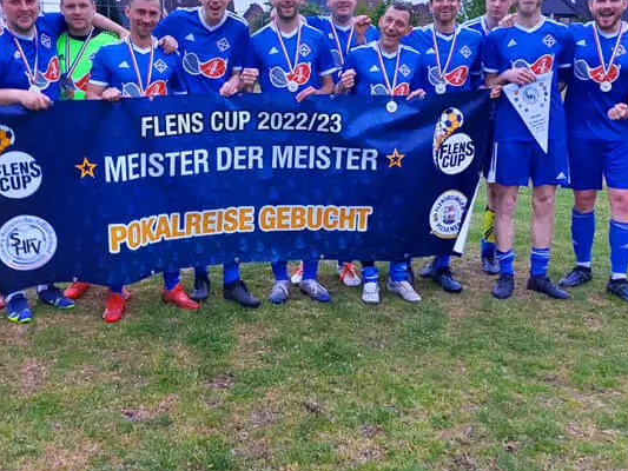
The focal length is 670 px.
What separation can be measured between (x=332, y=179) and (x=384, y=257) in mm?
762

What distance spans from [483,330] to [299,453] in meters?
2.11

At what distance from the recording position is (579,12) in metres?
66.9

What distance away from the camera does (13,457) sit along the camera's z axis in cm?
313

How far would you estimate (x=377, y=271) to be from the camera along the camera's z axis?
19.2ft

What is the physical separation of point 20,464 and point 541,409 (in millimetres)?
2701

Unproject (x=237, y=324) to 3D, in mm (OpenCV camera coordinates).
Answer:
(-562, 641, 4888)

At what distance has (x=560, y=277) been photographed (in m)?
6.25

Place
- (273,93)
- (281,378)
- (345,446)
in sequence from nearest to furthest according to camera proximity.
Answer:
(345,446)
(281,378)
(273,93)

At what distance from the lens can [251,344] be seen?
179 inches

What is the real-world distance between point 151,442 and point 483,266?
3.96 meters

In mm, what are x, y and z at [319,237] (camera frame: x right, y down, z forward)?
(39, 8, 5233)

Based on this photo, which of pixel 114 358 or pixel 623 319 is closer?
pixel 114 358

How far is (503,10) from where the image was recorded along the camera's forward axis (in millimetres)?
5653

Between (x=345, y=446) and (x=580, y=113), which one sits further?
(x=580, y=113)

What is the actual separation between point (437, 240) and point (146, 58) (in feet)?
8.76

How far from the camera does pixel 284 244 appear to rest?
5.18m

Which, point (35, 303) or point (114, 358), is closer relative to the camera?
point (114, 358)

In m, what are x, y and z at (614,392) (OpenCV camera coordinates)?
(1.72, 0.90, 4.08)

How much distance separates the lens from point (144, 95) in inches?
184

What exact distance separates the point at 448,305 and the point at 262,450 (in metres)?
2.55

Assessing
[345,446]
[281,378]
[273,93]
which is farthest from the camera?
[273,93]

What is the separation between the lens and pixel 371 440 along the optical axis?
3.43m
